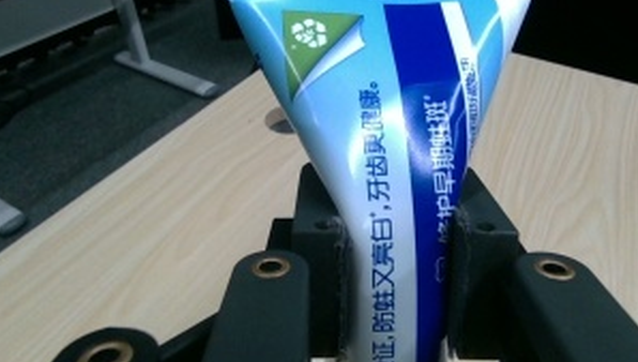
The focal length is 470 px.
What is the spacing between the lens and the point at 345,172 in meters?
0.082

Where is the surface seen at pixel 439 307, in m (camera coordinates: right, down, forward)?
(0.022, 0.023, 0.083)

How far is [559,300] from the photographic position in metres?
0.063

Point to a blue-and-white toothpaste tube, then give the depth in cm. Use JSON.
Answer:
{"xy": [392, 121], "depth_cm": 8.1}

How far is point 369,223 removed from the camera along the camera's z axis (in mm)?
81

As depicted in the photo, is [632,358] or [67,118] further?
[67,118]

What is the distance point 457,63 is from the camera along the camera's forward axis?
3.26 inches

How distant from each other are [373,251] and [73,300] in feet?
0.973

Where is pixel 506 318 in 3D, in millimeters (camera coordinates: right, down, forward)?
(31, 23, 76)

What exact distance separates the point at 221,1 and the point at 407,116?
1.724 meters

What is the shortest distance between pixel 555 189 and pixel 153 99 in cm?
166.7

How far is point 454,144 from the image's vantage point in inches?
3.21

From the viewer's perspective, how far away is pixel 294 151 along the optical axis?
423 mm

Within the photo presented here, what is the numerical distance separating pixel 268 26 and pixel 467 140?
41 millimetres

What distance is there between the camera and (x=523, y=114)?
0.457 m

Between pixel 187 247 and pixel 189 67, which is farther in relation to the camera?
pixel 189 67

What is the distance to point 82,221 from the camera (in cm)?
36.7
